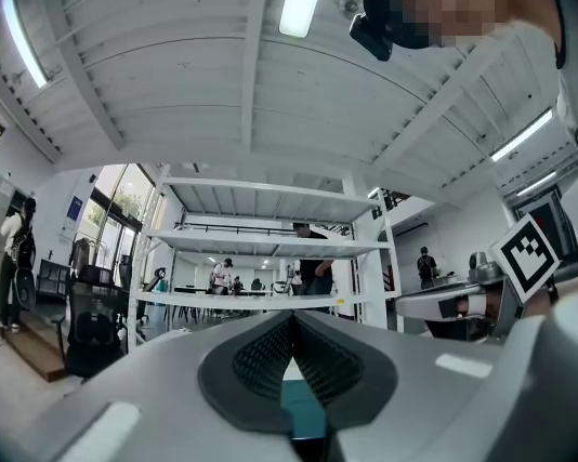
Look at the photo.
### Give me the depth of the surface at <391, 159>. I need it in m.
around 2.025 m

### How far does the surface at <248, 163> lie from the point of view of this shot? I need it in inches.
around 77.0 in

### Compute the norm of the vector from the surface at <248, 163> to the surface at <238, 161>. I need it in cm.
around 12.4 cm

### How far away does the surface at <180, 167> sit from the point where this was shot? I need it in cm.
around 438.1 cm

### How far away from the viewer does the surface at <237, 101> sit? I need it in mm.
around 1387 mm

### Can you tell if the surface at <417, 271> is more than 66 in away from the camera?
yep

